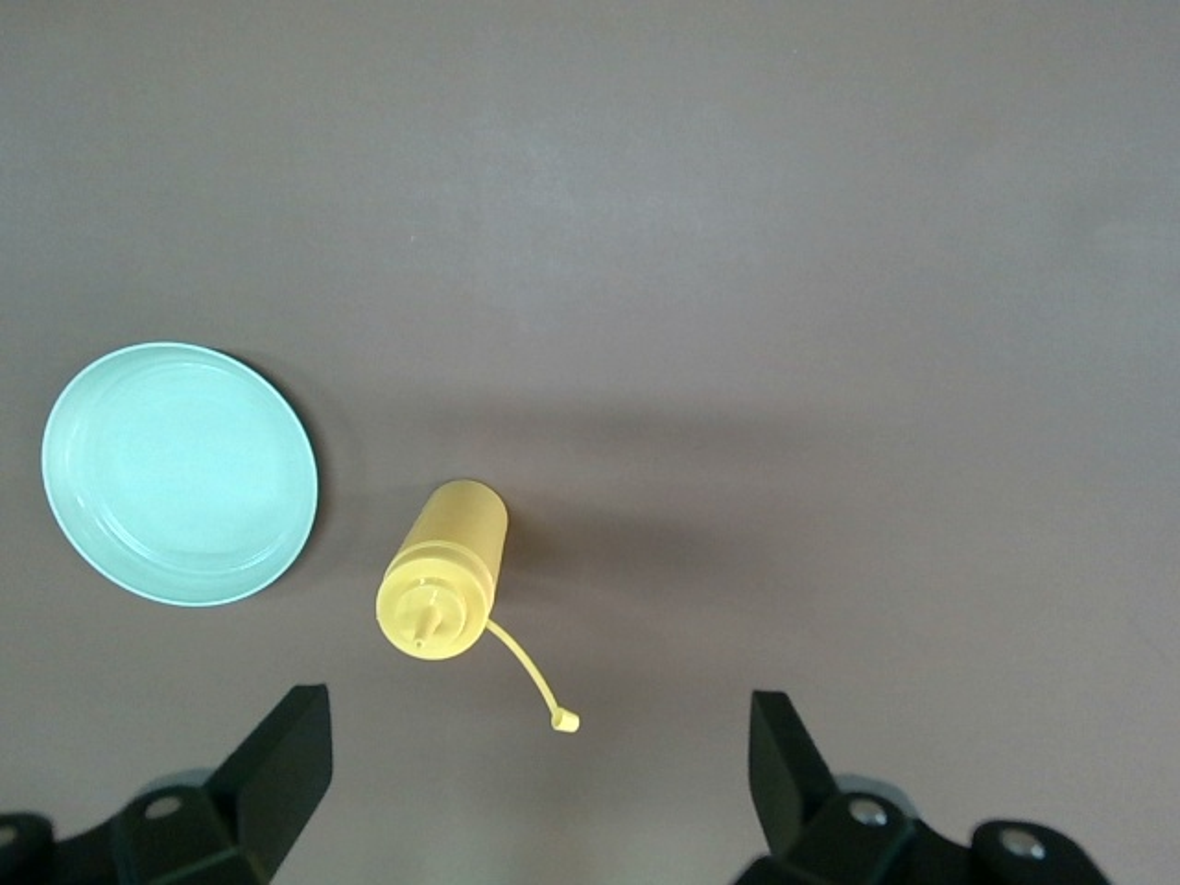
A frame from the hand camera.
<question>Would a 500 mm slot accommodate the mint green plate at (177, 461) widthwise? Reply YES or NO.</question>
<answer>YES.</answer>
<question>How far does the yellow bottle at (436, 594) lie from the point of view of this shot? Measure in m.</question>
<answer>0.378 m.</answer>
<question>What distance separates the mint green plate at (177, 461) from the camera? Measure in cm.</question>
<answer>53.6 cm.</answer>
